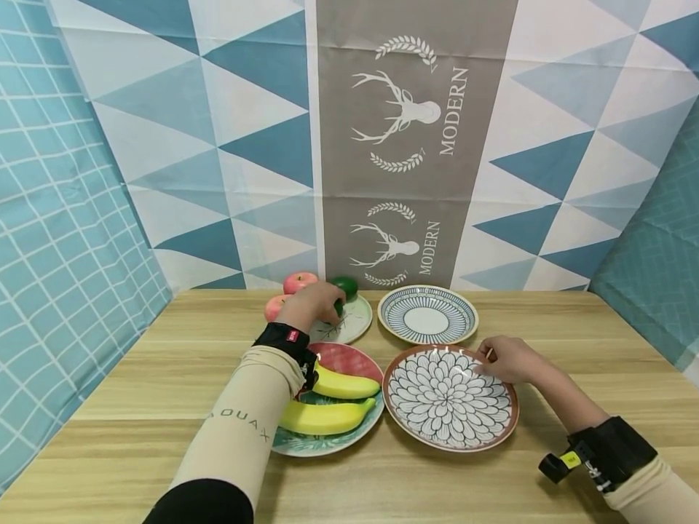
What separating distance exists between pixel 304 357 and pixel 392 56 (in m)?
0.528

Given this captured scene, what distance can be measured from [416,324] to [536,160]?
420 mm

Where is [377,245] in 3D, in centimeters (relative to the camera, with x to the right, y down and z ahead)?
(6.2, -4.1, 74.1)

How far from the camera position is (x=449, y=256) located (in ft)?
2.472

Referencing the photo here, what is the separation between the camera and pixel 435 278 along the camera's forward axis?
2.594ft

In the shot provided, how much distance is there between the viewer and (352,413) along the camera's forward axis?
1.554ft

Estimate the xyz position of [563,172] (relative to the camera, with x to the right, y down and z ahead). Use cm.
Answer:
(41.1, -19.1, 61.7)

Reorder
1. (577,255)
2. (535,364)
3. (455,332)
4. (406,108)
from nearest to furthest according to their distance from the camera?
(535,364) → (406,108) → (455,332) → (577,255)

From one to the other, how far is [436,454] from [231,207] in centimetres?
59.5

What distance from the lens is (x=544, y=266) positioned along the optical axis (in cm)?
75.5

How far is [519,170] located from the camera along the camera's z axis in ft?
2.034

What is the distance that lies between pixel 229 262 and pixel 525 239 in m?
0.721

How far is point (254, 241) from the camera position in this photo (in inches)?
29.32

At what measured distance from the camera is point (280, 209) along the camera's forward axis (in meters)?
0.700

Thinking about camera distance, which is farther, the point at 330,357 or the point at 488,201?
the point at 488,201

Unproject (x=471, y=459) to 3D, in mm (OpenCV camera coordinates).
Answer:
(164, 297, 445)

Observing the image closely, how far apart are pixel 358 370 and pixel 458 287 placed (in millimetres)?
364

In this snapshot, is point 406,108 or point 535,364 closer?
point 535,364

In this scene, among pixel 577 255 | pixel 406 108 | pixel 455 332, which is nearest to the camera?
pixel 406 108

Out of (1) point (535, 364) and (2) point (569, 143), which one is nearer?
(1) point (535, 364)

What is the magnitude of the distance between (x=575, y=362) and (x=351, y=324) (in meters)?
0.426

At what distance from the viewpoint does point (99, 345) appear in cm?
61.5

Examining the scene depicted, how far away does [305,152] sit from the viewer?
2.060ft
